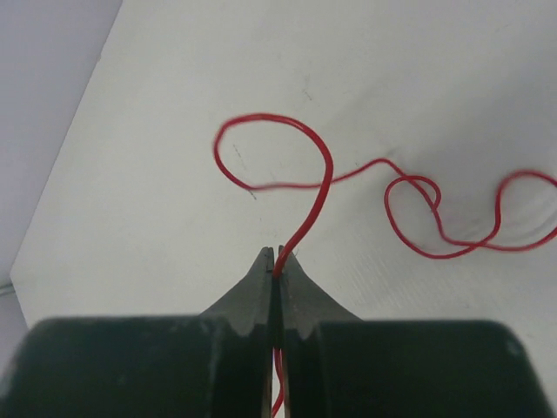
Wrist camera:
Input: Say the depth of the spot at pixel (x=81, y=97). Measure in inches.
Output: Close to 19.2 in.
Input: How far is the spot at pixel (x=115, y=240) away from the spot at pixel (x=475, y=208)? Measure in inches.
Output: That's roughly 18.0 in.
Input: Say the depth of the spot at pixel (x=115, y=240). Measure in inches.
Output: Approximately 19.3 in.
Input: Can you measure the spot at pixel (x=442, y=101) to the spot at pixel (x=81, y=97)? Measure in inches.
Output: Estimated: 19.2 in.
